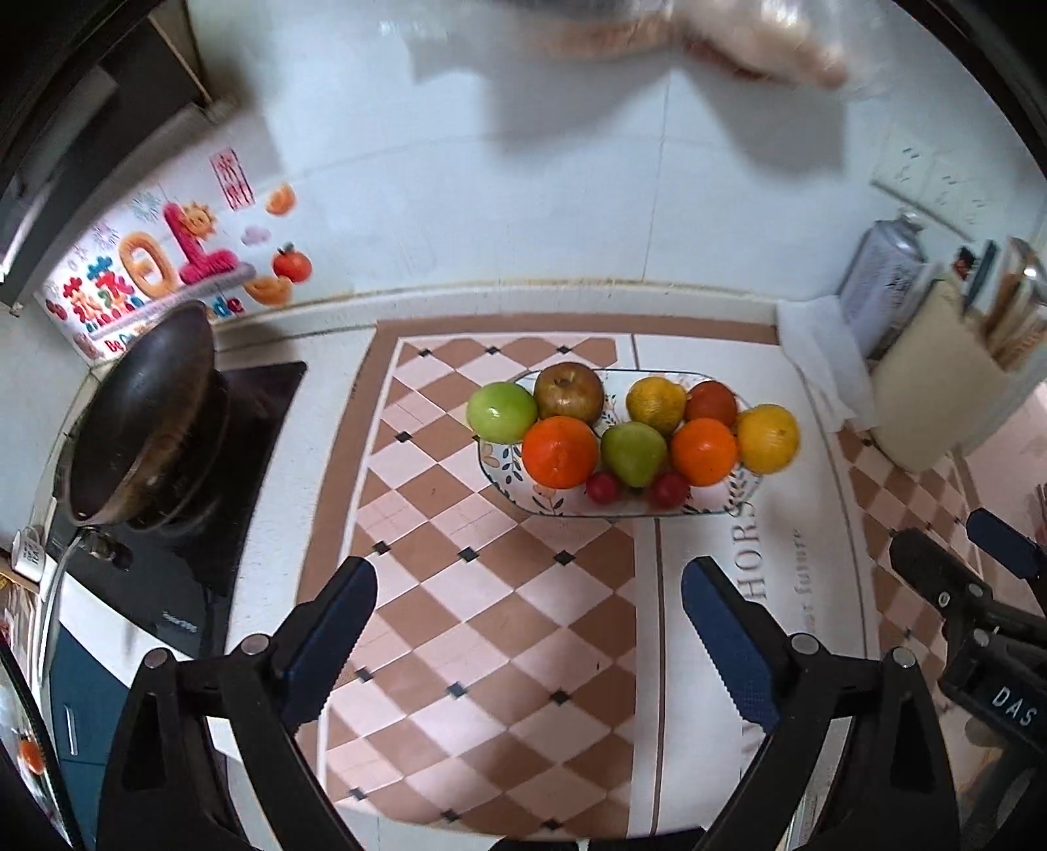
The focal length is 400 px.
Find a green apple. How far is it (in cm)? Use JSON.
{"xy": [499, 412], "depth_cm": 33.5}
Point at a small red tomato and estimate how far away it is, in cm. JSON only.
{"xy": [671, 489], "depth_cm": 31.9}
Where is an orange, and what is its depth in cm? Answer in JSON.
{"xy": [561, 450], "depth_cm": 31.7}
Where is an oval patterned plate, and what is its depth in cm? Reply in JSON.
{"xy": [499, 462], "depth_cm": 36.7}
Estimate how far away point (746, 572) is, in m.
0.313
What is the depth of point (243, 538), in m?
0.353
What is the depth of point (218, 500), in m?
0.373
